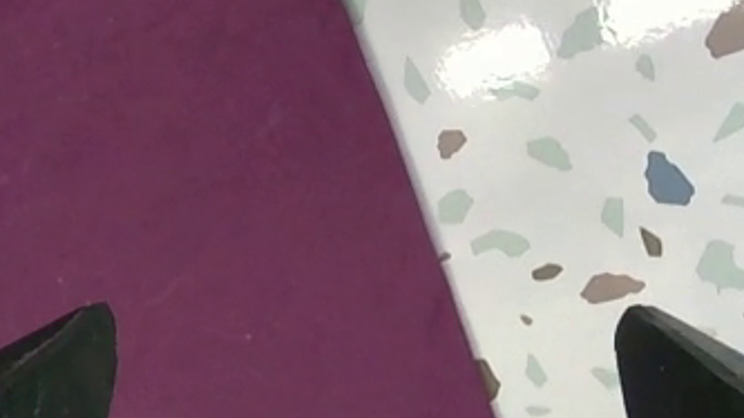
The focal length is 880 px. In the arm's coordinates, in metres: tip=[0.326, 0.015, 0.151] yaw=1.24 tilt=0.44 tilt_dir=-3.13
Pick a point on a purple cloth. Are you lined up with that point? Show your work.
Purple cloth: at (10, 61)
Going straight down, the gripper lands at: (441, 74)
Offset right in the image ≈ -0.145 m
Offset up in the image ≈ -0.001 m
Image right, in the arm's axes = (cos(yaw), sin(yaw)) = (cos(1.24), sin(1.24)) = (0.325, 0.946)
Image up, in the arm's axes = (-sin(yaw), cos(yaw)) = (-0.946, 0.325)
Move = offset right · image right + offset up · image up = -0.145 · (0.325, 0.946) + (-0.001) · (-0.946, 0.325) = (-0.046, -0.137) m
Target = tip + move = (0.326, 0.015) + (-0.046, -0.137) = (0.280, -0.122) m
Distance to move = √((-0.046)² + (-0.137)²) = 0.145 m
Lined up (within 0.02 m)? 0.145 ≥ 0.02, so no
